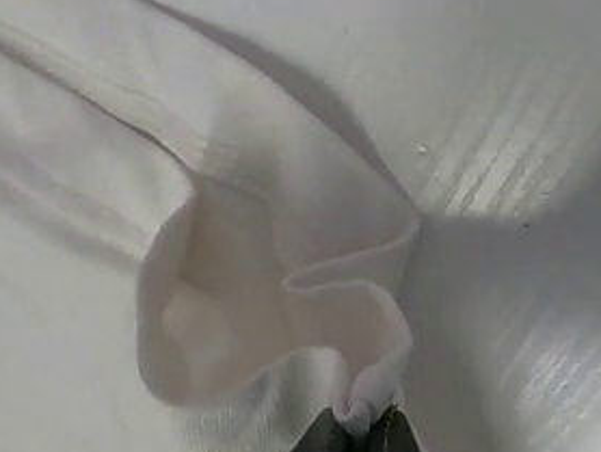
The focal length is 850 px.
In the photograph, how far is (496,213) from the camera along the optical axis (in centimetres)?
15.7

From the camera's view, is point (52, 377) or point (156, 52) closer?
point (156, 52)

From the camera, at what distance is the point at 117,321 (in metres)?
0.21

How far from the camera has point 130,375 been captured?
8.33 inches

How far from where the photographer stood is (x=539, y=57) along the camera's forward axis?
14.6cm

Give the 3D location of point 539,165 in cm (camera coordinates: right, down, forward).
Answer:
(4.3, -1.1, 15.1)

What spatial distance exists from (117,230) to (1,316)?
0.05 m

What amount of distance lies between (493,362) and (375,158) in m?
0.05

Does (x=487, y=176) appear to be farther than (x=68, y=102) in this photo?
No

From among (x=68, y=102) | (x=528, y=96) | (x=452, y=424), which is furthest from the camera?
(x=68, y=102)

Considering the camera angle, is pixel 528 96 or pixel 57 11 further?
pixel 57 11

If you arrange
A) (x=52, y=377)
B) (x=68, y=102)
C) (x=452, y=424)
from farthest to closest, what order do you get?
(x=52, y=377) → (x=68, y=102) → (x=452, y=424)

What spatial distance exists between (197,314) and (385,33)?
7.0 cm

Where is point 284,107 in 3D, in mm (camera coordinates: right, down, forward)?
(-3, -23, 170)

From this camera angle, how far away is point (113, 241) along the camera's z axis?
0.20m

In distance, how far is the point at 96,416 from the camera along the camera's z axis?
22.2 cm

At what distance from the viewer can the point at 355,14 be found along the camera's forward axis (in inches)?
6.29

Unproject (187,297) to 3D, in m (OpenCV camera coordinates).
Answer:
(-0.024, 0.016, 0.185)

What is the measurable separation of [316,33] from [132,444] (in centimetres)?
11.6

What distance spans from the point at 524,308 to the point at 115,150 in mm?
94

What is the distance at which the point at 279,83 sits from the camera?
171 millimetres

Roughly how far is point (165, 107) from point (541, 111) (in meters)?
0.08

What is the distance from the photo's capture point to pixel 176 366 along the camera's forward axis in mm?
179
